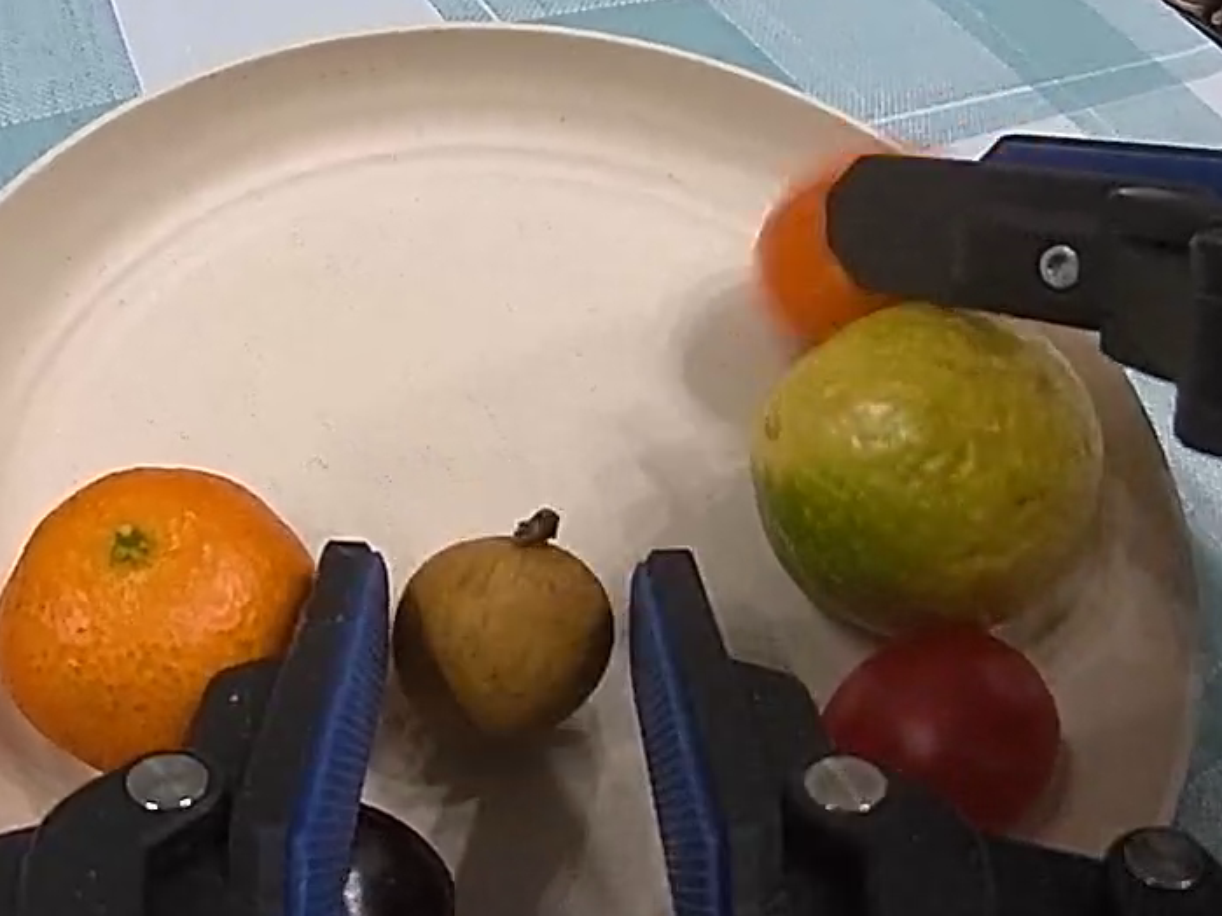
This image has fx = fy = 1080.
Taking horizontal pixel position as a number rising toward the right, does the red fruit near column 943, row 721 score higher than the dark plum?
yes
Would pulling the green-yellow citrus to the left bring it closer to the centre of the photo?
yes
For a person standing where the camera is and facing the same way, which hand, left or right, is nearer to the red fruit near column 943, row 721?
right
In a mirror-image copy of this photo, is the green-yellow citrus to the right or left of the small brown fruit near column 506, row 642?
left
